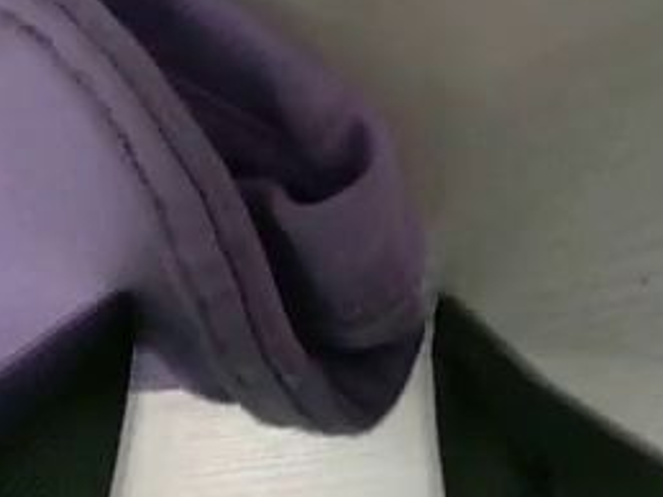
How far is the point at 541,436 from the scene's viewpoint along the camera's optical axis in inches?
3.77

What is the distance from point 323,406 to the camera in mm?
142

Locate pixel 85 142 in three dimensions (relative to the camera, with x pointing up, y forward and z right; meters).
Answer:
(0.013, 0.121, -0.029)

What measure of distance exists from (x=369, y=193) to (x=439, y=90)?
0.015 meters

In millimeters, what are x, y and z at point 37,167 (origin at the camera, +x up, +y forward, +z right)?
(10, 125, -36)

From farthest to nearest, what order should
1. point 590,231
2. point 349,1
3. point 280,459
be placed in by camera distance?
point 280,459 > point 590,231 > point 349,1

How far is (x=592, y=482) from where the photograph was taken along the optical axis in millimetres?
85

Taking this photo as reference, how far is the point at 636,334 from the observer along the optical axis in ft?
0.481

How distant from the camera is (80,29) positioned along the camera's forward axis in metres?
0.111

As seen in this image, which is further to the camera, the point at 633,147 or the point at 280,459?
the point at 280,459

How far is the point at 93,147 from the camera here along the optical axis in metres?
0.122

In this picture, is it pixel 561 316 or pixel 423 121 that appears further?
pixel 561 316

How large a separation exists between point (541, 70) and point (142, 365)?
76mm

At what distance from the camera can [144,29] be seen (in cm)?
11.4

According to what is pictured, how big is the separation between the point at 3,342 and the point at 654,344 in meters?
0.095

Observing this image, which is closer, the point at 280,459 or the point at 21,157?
the point at 21,157

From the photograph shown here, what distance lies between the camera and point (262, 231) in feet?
0.415

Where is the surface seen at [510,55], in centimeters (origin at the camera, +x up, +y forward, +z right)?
(2.2, 11.4, 2.0)

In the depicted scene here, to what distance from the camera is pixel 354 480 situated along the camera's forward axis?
0.193 meters

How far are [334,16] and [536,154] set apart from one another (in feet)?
0.100

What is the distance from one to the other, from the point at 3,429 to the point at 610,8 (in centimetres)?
7.4

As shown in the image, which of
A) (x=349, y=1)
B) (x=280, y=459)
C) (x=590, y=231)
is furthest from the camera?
(x=280, y=459)

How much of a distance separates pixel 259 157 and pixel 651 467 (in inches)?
2.27
